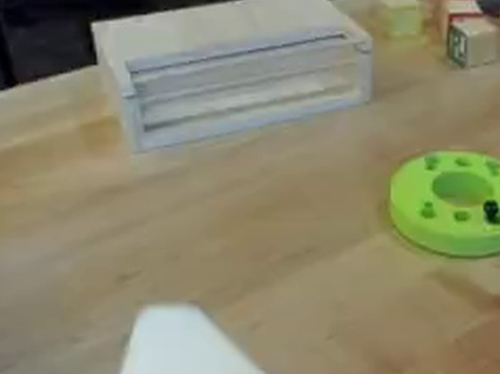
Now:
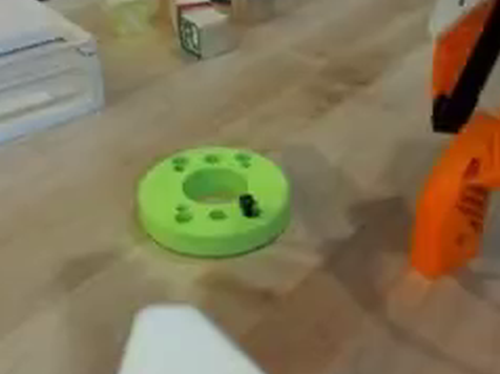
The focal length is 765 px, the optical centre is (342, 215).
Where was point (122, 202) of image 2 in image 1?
[374, 191]
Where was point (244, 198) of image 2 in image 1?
[489, 204]
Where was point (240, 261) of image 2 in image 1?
[475, 264]
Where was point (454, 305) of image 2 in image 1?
out of view
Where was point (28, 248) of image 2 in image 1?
[288, 219]
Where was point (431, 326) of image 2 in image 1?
out of view
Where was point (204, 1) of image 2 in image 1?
[476, 12]
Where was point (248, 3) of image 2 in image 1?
out of view
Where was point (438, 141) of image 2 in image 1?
out of view
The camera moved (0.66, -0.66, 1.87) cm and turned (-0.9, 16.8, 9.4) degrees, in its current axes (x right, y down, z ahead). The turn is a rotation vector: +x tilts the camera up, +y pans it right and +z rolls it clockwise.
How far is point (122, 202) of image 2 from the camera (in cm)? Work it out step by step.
Same point in image 1: (374, 191)
Lens distortion: small
Without the rotation = (374, 191) rotated by (0.9, -16.8, -9.4) degrees = (141, 192)
Parallax in x = 141 − 122 = 19 px
Pixels from centre = 141 − 342 = -201 px
Depth = (focal length × move right − pixels from centre × move ahead) / parallax = (765 × 0.66 − (-201) × 1.87) / 19 = (504.9 − (-375.87)) / 19 = 880.77 / 19 = 46.4 cm
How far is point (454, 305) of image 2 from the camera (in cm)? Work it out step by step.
Same point in image 1: out of view, so can't triangulate
Depth by eye ≈ 40.8 cm
